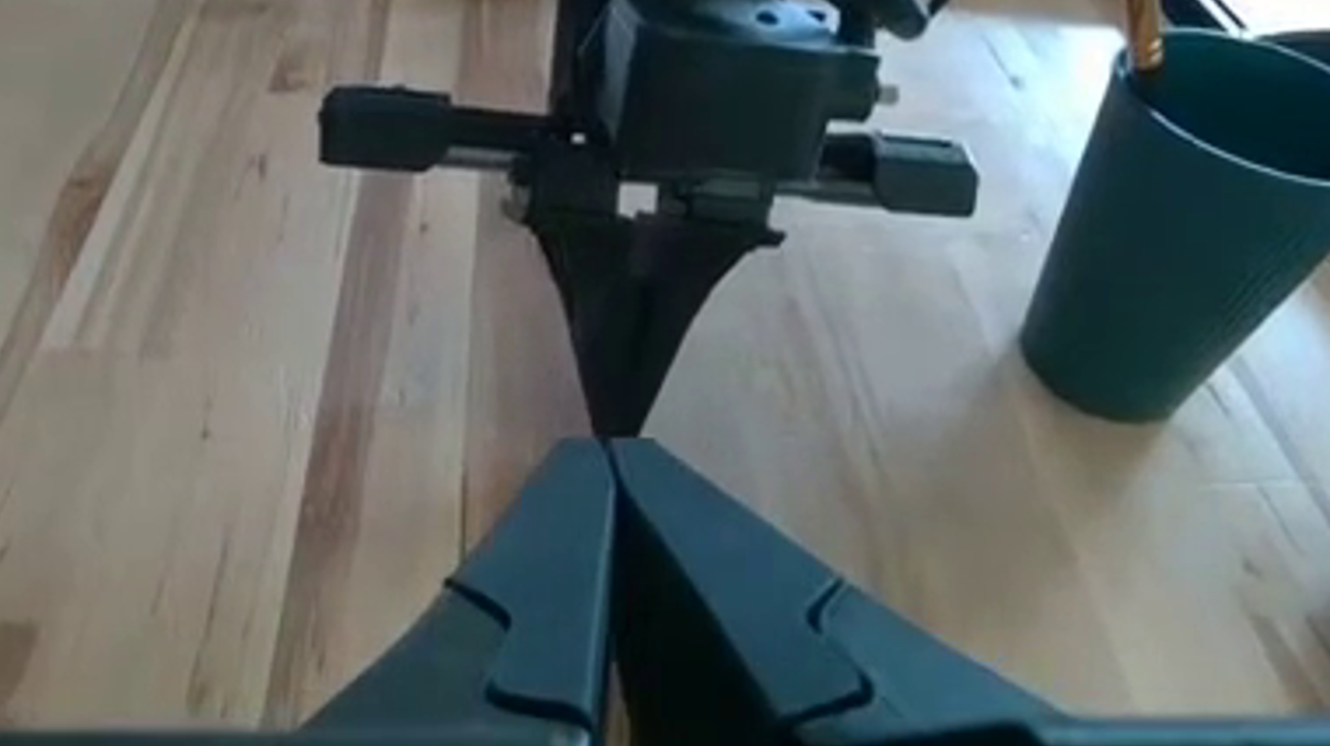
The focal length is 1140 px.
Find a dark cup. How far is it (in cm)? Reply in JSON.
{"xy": [1212, 211], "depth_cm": 30.6}
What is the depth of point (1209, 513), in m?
0.34
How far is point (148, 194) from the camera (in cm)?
40.6
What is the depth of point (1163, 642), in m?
0.31
